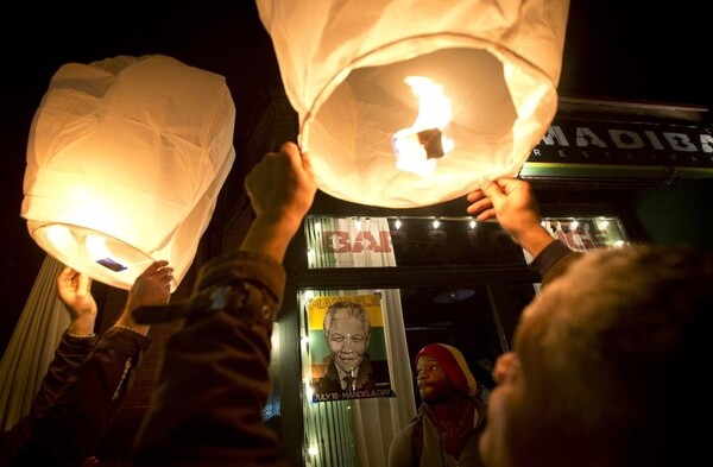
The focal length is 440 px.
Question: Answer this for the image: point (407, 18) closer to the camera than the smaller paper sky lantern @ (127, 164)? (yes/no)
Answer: yes

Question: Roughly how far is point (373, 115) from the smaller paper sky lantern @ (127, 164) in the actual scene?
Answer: 0.80 meters

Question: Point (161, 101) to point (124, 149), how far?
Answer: 0.20 meters

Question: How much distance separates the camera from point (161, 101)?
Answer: 1.48 meters

